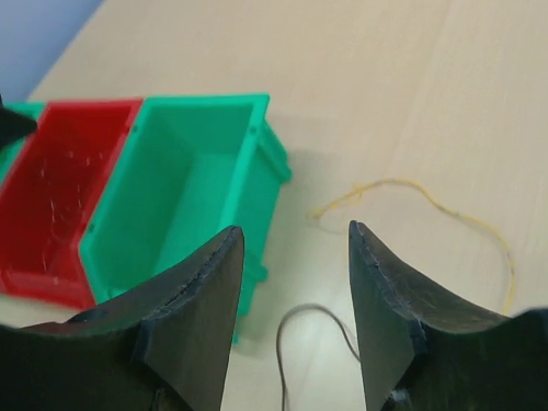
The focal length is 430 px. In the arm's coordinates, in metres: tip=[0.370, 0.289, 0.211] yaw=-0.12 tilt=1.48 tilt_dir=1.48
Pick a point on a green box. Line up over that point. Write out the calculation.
Green box: pixel (202, 167)
Spot straight below the gripper: (388, 351)
Offset right in the picture ≈ -0.156 m
Offset up in the picture ≈ 0.177 m
Picture right, in the arm's axes = (cos(yaw), sin(yaw)) = (cos(-0.12), sin(-0.12)) = (0.993, -0.120)
Picture up, in the arm's axes = (-sin(yaw), cos(yaw)) = (0.120, 0.993)
Move = offset right * picture right + offset up * picture up = -0.156 * (0.993, -0.120) + 0.177 * (0.120, 0.993) = (-0.134, 0.194) m
Goal = tip + move = (0.370, 0.289) + (-0.134, 0.194) = (0.236, 0.483) m
Length of the move = sqrt((-0.134)^2 + 0.194^2) = 0.236 m
Lined up to begin with (within 0.02 m)? 0.236 >= 0.02, so no
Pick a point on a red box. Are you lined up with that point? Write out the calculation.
Red box: pixel (31, 229)
Spot straight below the gripper: (388, 351)
Offset right in the picture ≈ -0.309 m
Offset up in the picture ≈ 0.119 m
Picture right, in the arm's axes = (cos(yaw), sin(yaw)) = (cos(-0.12), sin(-0.12)) = (0.993, -0.120)
Picture up, in the arm's axes = (-sin(yaw), cos(yaw)) = (0.120, 0.993)
Move = offset right * picture right + offset up * picture up = -0.309 * (0.993, -0.120) + 0.119 * (0.120, 0.993) = (-0.293, 0.155) m
Goal = tip + move = (0.370, 0.289) + (-0.293, 0.155) = (0.077, 0.444) m
Length of the move = sqrt((-0.293)^2 + 0.155^2) = 0.331 m
Lined up (within 0.02 m)? 0.331 >= 0.02, so no
